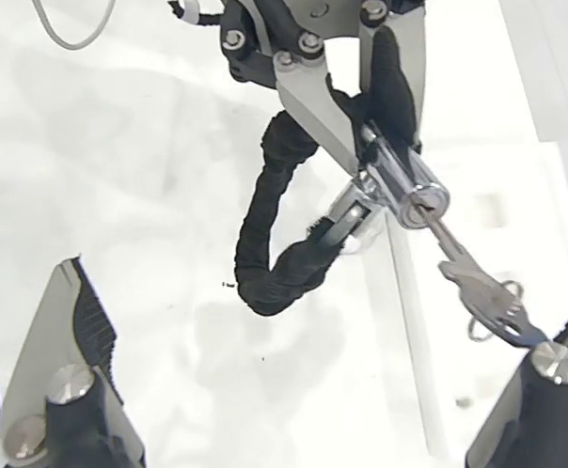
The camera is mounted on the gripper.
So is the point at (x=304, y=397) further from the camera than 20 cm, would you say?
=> Yes.
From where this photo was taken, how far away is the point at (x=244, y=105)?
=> 48.0 cm.
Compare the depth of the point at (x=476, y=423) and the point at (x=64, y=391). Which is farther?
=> That's the point at (x=476, y=423).
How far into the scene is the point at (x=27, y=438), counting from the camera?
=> Depth: 8.6 cm.
